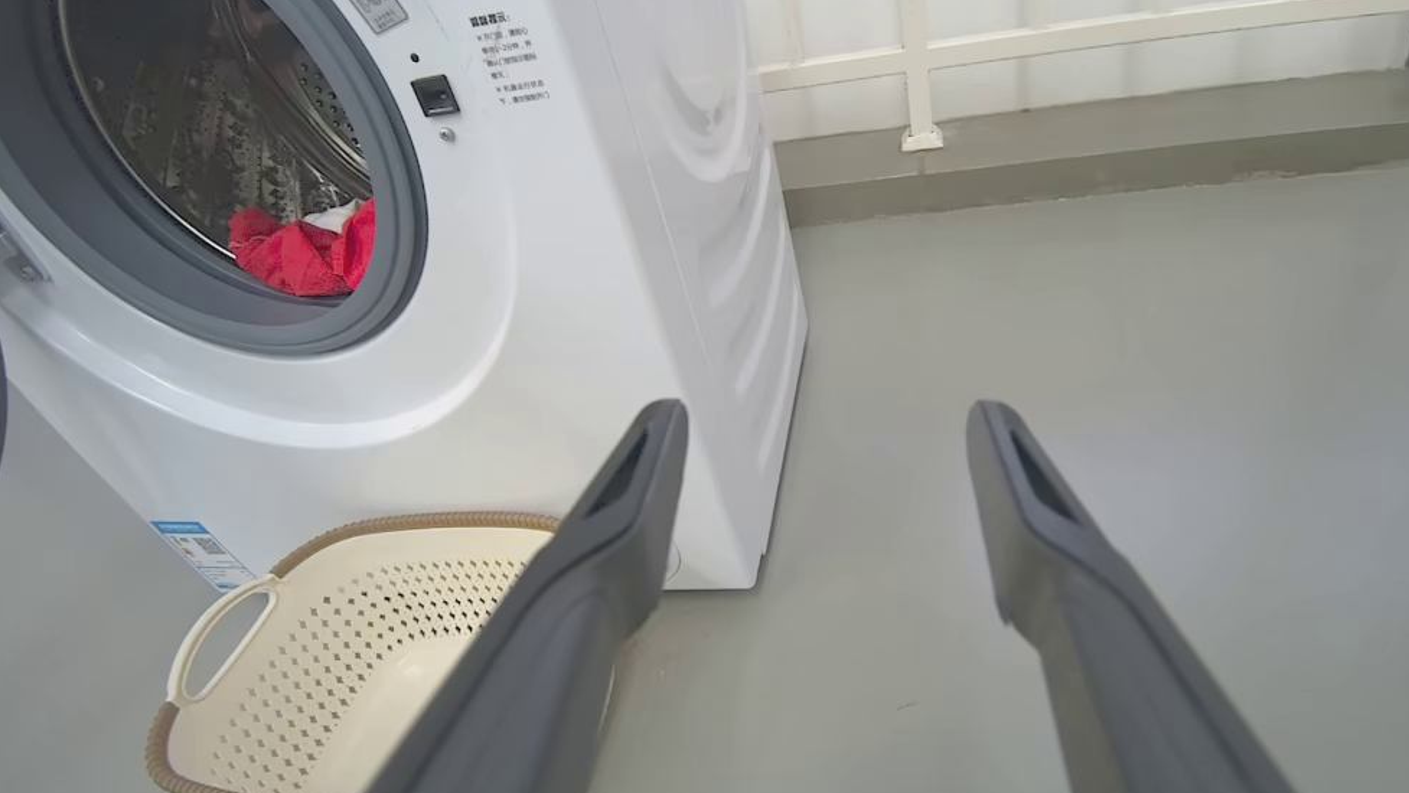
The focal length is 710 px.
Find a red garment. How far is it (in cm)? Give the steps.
Position in the image: (302, 258)
Edge pixels: (301, 221), (306, 295)
Apparent span = sqrt((306 - 301)^2 + (295 - 221)^2) = 74 px
Physical span: about 6.1 cm
Distance = focal length * physical span / apparent span = 710 * 6.1 / 74 = 58.5 cm
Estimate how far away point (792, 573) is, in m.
0.676
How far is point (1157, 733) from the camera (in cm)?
6.1
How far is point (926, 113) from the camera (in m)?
1.281
